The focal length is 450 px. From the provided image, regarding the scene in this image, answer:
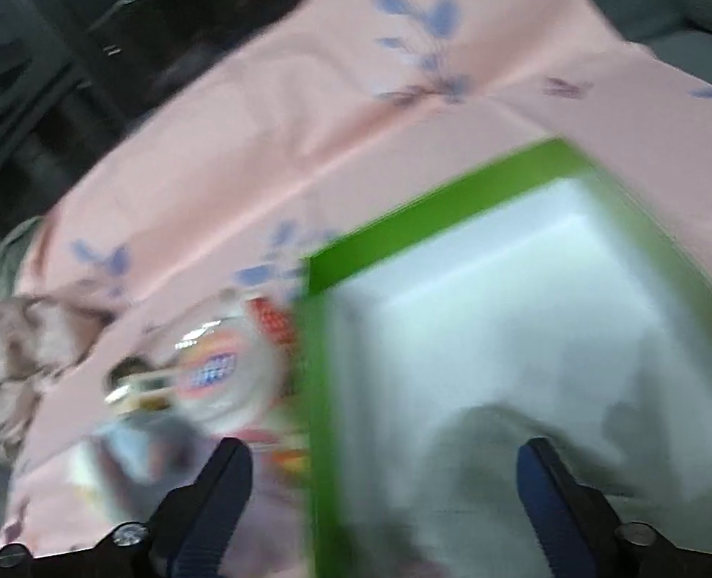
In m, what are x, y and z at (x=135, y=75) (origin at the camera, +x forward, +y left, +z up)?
(1.115, 0.651, 0.637)

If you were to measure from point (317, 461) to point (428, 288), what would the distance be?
17.2cm

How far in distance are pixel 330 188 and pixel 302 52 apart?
21.4 cm

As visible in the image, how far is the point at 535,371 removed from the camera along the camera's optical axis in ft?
0.811

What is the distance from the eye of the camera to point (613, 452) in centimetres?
19.0

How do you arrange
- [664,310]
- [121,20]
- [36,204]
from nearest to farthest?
[664,310] → [121,20] → [36,204]

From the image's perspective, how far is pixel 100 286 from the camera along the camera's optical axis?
67.9cm

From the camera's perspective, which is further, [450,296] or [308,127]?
[308,127]

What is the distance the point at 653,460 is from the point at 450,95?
0.509 m

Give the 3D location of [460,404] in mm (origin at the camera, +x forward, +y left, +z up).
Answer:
(257, -62, -68)

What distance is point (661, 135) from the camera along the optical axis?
33.6 cm

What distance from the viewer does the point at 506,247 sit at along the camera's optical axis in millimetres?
325

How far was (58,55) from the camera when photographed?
933 mm

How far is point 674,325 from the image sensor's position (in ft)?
0.699

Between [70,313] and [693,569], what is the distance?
77.3 cm

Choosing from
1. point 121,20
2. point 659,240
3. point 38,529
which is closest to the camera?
point 659,240

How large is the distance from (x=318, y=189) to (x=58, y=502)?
0.513 meters

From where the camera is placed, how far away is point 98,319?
68.2 cm

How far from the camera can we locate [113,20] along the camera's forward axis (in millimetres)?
982

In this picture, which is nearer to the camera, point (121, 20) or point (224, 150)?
point (224, 150)

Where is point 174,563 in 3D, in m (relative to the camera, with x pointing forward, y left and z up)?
(0.065, 0.033, -0.048)

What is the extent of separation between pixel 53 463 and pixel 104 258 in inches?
12.96

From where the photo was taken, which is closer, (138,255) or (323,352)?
(323,352)
